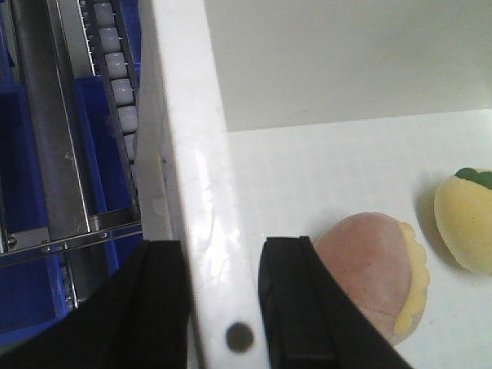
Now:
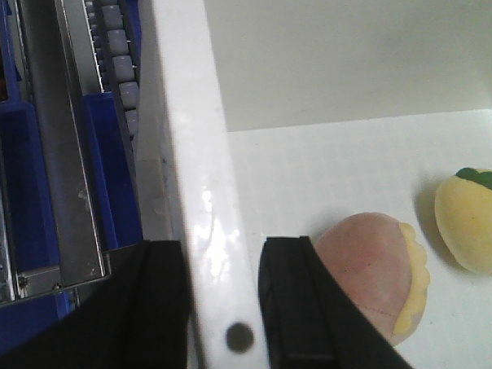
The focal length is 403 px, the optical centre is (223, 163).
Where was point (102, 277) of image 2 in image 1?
[88, 232]
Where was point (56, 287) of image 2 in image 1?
[44, 243]
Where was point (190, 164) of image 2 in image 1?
moved
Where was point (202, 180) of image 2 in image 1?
moved
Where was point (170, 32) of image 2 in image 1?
moved
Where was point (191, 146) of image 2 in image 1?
moved
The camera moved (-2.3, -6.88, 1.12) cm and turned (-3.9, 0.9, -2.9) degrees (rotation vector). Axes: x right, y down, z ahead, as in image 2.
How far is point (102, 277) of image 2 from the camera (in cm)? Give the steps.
Match in image 1: (88, 232)
Lens distortion: small
With the camera's turn undone = (88, 232) rotated by (3.9, -0.9, 2.9) degrees = (80, 197)
Disparity in y = 197 - 277 = -80 px
Pixels from centre = 197 - 163 = 34 px
Depth = (focal length * move down - pixels from centre * move ahead) / disparity = (403 * (-6.88) - 34 * 1.12) / (-80) = (-2772.64 - 38.08) / (-80) = -2810.72 / (-80) = 35.1 cm
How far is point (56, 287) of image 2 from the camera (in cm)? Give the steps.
Match in image 1: (44, 243)
Lens distortion: small
With the camera's turn undone = (44, 243) rotated by (3.9, -0.9, 2.9) degrees = (35, 206)
Disparity in y = 206 - 287 = -81 px
Pixels from centre = 206 - 163 = 43 px
Depth = (focal length * move down - pixels from centre * move ahead) / disparity = (403 * (-6.88) - 43 * 1.12) / (-81) = (-2772.64 - 48.16) / (-81) = -2820.8 / (-81) = 34.8 cm
